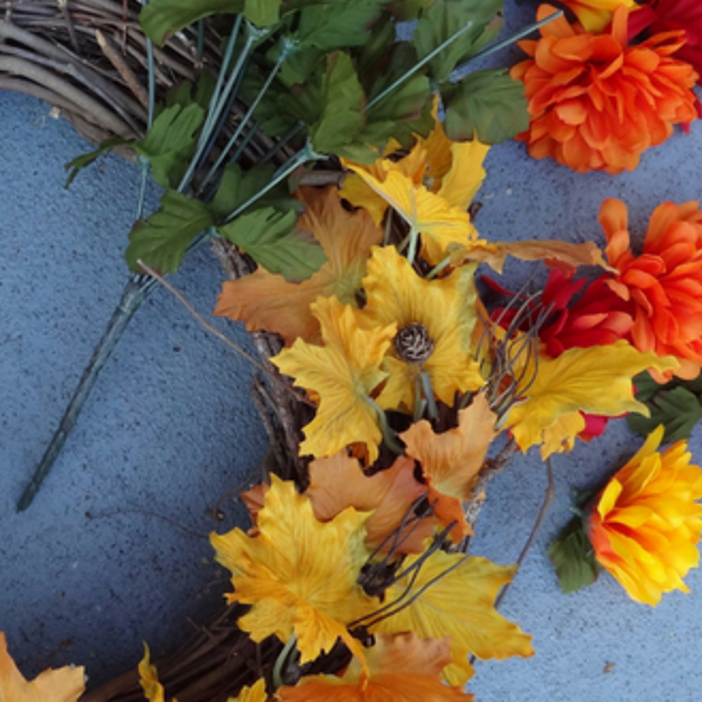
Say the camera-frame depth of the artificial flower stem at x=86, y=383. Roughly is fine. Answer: 65 cm
